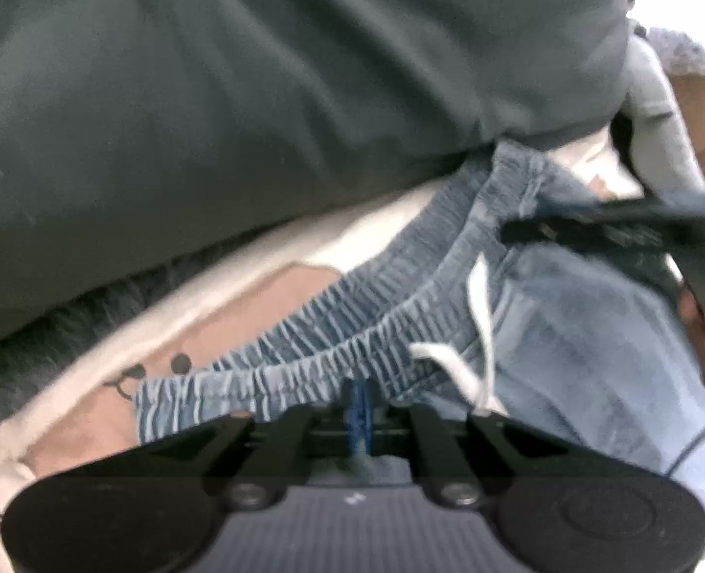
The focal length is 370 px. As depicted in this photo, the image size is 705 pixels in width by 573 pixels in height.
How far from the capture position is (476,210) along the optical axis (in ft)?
0.79

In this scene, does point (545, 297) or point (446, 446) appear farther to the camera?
point (545, 297)

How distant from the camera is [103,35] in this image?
3.12 inches

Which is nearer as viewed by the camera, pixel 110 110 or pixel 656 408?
pixel 110 110

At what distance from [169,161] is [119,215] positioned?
3.1 centimetres

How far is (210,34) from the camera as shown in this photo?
105 mm

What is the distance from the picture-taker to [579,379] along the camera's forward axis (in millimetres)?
197

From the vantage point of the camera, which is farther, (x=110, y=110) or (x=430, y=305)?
(x=430, y=305)

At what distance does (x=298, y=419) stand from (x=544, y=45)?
0.28m

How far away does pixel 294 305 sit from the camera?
200mm

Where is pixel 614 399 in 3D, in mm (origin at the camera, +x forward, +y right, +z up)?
(201, 189, -80)

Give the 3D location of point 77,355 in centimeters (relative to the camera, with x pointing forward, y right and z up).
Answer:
(15.7, -15.5, -3.8)

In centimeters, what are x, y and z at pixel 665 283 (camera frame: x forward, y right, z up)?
(26.5, 31.7, 0.7)

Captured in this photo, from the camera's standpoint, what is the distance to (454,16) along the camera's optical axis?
15.2 centimetres

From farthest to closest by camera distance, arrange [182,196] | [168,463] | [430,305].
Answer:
[430,305], [182,196], [168,463]

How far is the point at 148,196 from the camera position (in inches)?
5.20

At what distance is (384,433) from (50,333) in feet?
0.63

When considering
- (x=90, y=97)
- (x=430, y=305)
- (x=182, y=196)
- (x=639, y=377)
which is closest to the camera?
(x=90, y=97)

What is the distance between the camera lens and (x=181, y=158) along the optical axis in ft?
0.43

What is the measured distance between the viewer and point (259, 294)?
0.660 feet

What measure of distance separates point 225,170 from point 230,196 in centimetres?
1.7

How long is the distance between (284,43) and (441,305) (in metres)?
0.15

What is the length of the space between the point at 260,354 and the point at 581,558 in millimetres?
163
